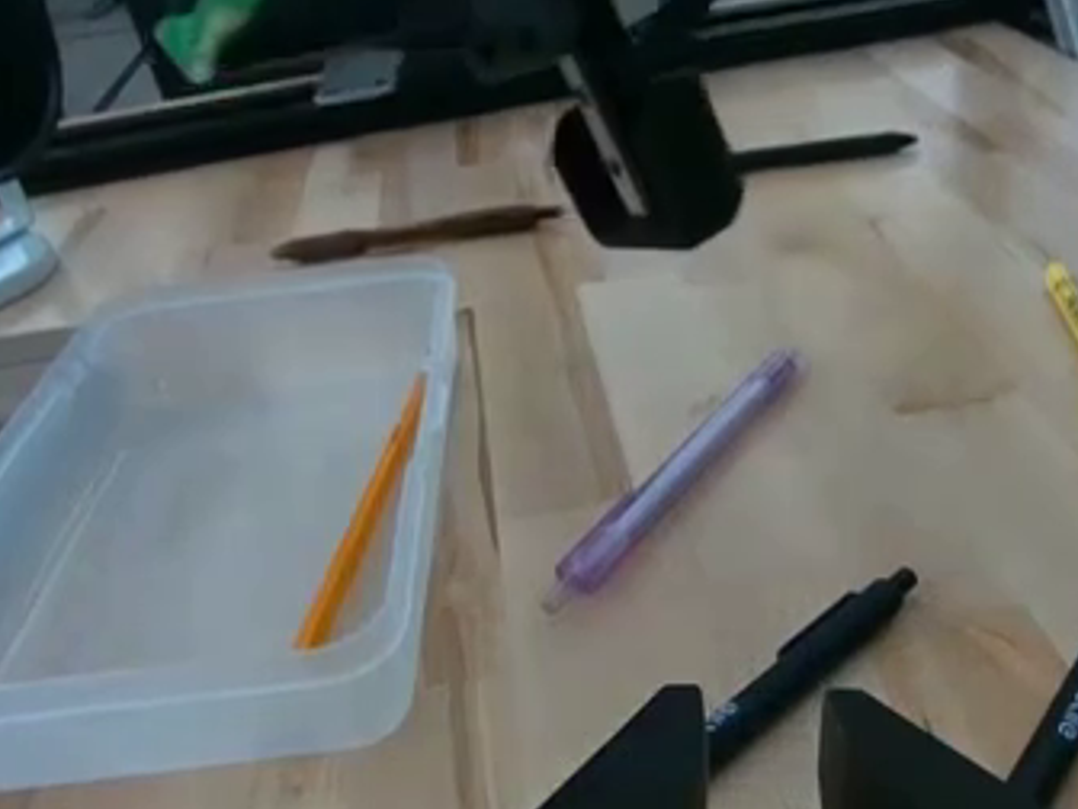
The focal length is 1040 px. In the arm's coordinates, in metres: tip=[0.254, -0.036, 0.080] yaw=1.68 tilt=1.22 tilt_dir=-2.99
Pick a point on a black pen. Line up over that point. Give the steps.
Black pen: at (855, 621)
Spot straight below the gripper: below the picture
Offset right in the picture: about 0.025 m
Offset up in the picture: about 0.122 m
Picture right, in the arm's axes = (cos(yaw), sin(yaw)) = (cos(1.68), sin(1.68)) = (-0.109, 0.994)
Picture up, in the arm's axes = (-sin(yaw), cos(yaw)) = (-0.994, -0.109)
Move = offset right * picture right + offset up * picture up = 0.025 * (-0.109, 0.994) + 0.122 * (-0.994, -0.109) = (-0.124, 0.012) m
Goal = tip + move = (0.254, -0.036) + (-0.124, 0.012) = (0.130, -0.024) m
Distance to move = sqrt((-0.124)^2 + 0.012^2) = 0.125 m
Lined up before moving (within 0.02 m)? 0.125 >= 0.02, so no
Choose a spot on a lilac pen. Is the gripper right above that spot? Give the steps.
Lilac pen: at (640, 508)
Spot straight below the gripper: below the picture
Offset right in the picture: about -0.032 m
Offset up in the picture: about 0.179 m
Picture right, in the arm's axes = (cos(yaw), sin(yaw)) = (cos(1.68), sin(1.68)) = (-0.109, 0.994)
Picture up, in the arm's axes = (-sin(yaw), cos(yaw)) = (-0.994, -0.109)
Move = offset right * picture right + offset up * picture up = -0.032 * (-0.109, 0.994) + 0.179 * (-0.994, -0.109) = (-0.174, -0.051) m
Goal = tip + move = (0.254, -0.036) + (-0.174, -0.051) = (0.080, -0.087) m
Distance to move = sqrt((-0.174)^2 + (-0.051)^2) = 0.181 m
Lined up (within 0.02 m)? 0.181 >= 0.02, so no
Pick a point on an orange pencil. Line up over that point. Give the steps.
Orange pencil: at (341, 576)
Spot straight below the gripper: below the picture
Offset right in the picture: about -0.120 m
Offset up in the picture: about 0.159 m
Picture right, in the arm's axes = (cos(yaw), sin(yaw)) = (cos(1.68), sin(1.68)) = (-0.109, 0.994)
Picture up, in the arm's axes = (-sin(yaw), cos(yaw)) = (-0.994, -0.109)
Move = offset right * picture right + offset up * picture up = -0.120 * (-0.109, 0.994) + 0.159 * (-0.994, -0.109) = (-0.145, -0.137) m
Goal = tip + move = (0.254, -0.036) + (-0.145, -0.137) = (0.109, -0.173) m
Distance to move = sqrt((-0.145)^2 + (-0.137)^2) = 0.199 m
Lined up before moving (within 0.02 m)? 0.199 >= 0.02, so no
